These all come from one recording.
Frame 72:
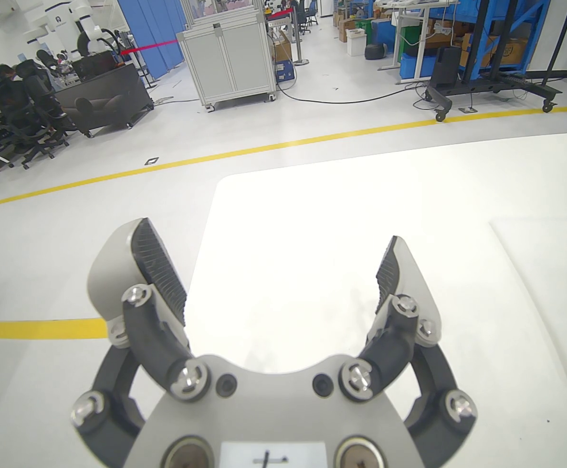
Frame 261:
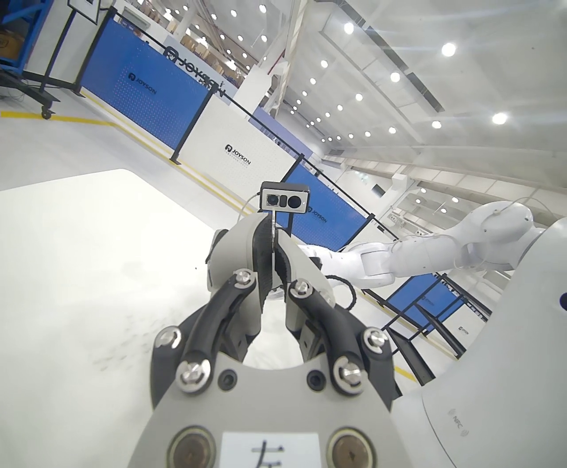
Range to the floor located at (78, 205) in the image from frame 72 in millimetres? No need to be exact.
1921 mm

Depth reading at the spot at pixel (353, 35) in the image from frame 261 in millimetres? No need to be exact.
3759 mm

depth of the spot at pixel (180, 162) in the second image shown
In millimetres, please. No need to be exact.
3039 mm

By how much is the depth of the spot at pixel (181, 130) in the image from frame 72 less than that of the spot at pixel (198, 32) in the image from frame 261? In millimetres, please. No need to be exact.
2835 mm

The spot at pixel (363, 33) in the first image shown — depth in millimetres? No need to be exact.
3711 mm

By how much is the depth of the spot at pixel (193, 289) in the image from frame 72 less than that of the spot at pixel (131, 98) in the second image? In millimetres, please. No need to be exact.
2299 mm

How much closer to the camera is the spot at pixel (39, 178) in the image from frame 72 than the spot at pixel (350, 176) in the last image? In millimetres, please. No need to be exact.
3620 mm

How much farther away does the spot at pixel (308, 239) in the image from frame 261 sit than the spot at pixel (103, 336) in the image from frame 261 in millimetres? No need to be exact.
3372 mm

